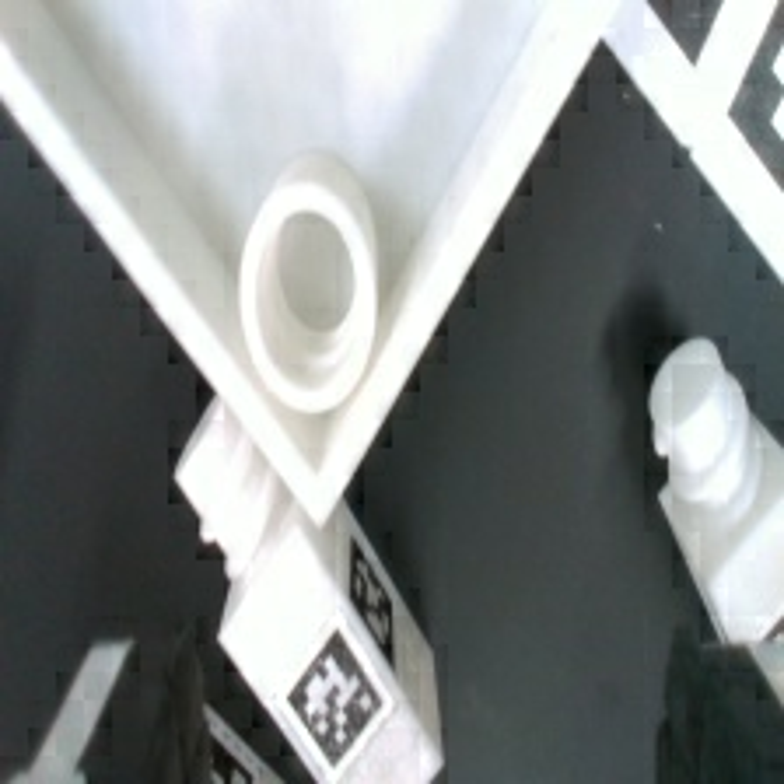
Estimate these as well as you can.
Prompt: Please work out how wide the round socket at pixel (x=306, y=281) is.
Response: ~33 millimeters.

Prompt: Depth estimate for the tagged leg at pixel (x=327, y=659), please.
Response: ~164 millimeters.

